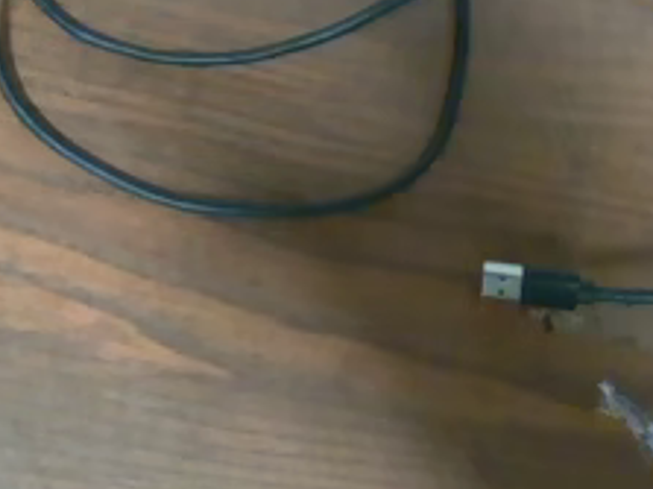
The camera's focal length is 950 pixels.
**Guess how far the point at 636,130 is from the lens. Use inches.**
14.4 in

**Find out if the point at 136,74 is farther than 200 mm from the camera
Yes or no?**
yes

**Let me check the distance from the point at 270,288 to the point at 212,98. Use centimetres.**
6.9 cm

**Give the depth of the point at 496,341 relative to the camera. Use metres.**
0.329 m

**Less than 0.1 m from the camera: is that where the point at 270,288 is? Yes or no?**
no

